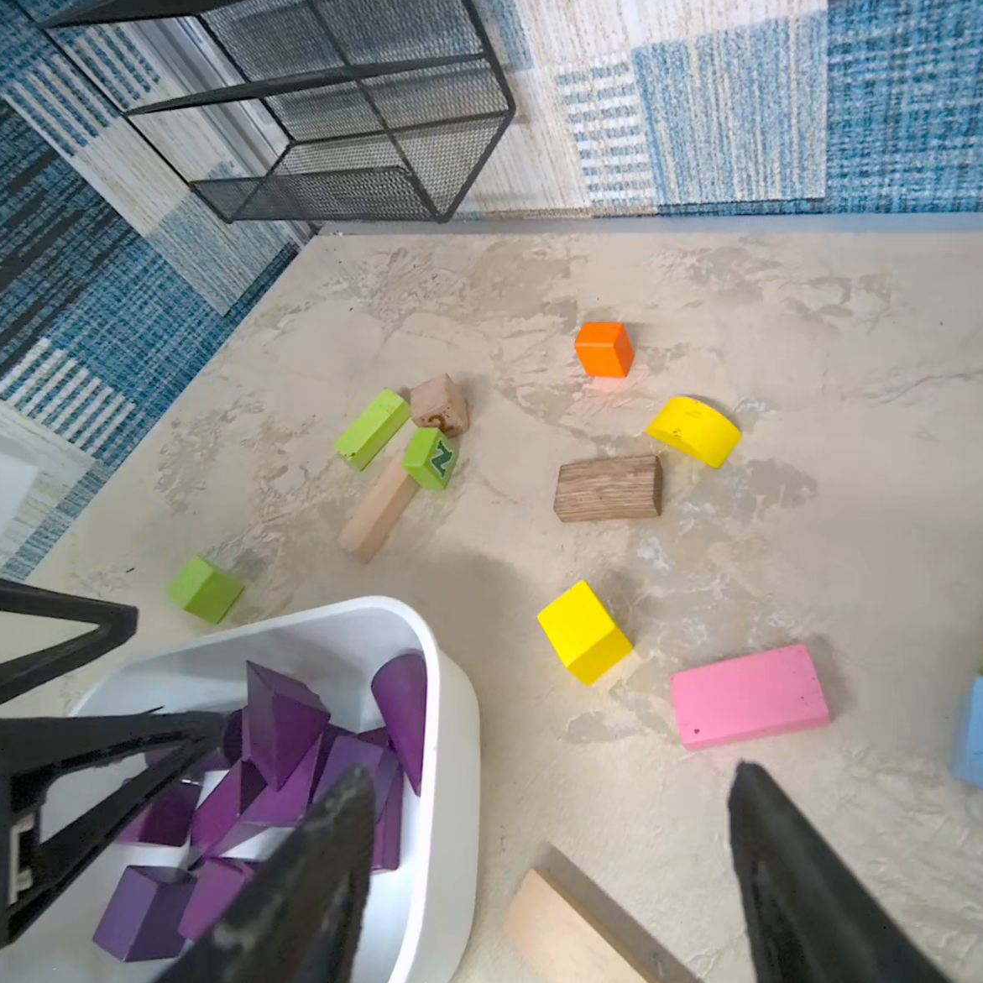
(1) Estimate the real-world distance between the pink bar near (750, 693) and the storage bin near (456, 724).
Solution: Looks like 13.0 centimeters.
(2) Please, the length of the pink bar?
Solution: Estimated 6.2 centimeters.
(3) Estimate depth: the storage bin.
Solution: About 25.6 centimeters.
